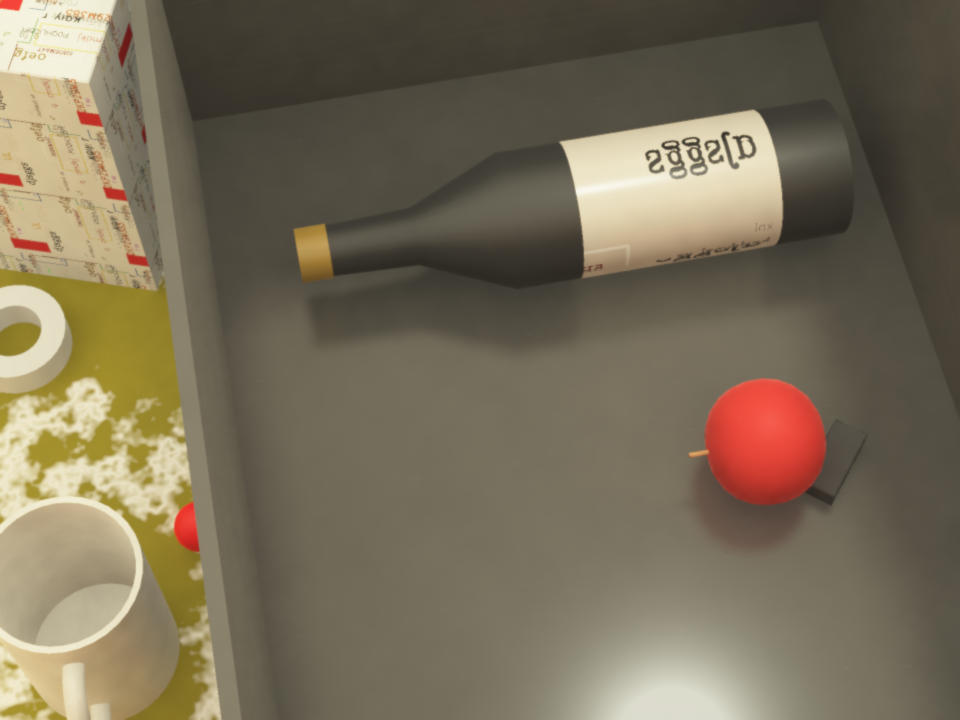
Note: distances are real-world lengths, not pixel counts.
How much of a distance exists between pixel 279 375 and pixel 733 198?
0.265 meters

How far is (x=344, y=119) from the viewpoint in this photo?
1.064 m

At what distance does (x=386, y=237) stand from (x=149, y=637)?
252 mm

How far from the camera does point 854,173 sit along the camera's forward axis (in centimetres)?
104.4

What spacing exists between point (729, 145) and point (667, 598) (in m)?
0.245

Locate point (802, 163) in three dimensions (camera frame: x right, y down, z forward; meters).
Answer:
(0.173, -0.106, 0.960)

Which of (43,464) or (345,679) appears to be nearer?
(345,679)

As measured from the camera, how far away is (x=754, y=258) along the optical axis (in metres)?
1.017

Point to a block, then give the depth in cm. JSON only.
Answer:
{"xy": [837, 460], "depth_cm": 94.4}

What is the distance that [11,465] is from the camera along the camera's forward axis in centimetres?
96.3

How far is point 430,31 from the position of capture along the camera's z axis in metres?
1.034

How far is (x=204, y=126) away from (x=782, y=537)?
41.6 cm

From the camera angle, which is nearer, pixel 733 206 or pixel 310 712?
pixel 310 712

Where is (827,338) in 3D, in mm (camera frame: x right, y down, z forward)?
(193, -12, 992)

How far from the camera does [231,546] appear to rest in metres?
0.775

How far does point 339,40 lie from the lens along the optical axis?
1025mm

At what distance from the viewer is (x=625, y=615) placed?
3.008 ft

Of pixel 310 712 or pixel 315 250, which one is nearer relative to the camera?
pixel 310 712
